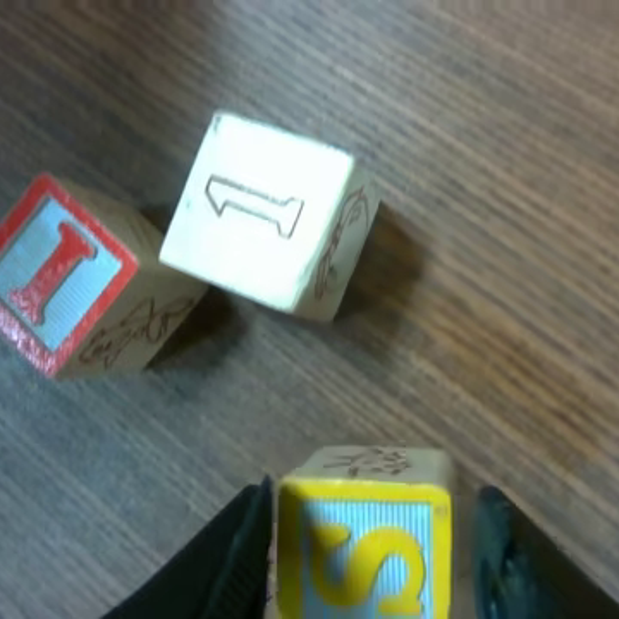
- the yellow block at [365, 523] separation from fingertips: 1.3cm
